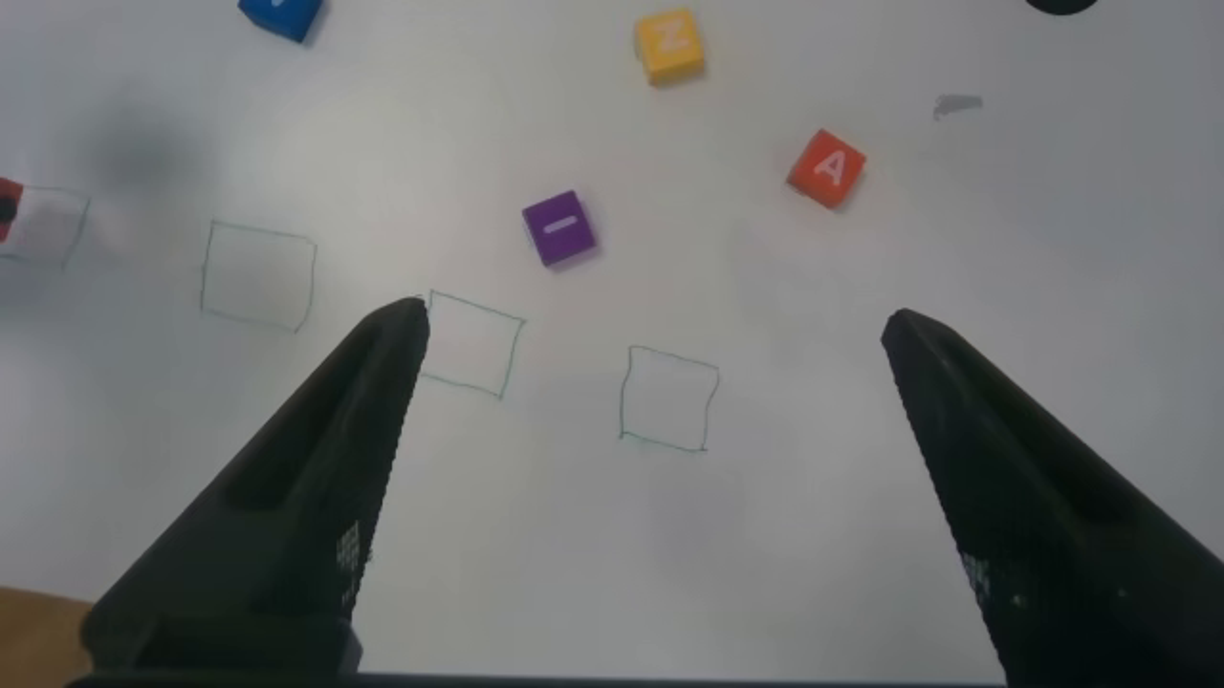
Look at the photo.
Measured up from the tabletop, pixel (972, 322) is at 0.0 centimetres.
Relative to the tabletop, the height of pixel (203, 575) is 26.2 centimetres.
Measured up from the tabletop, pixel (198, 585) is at 26.3 centimetres.
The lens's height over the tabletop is 33.4 centimetres.
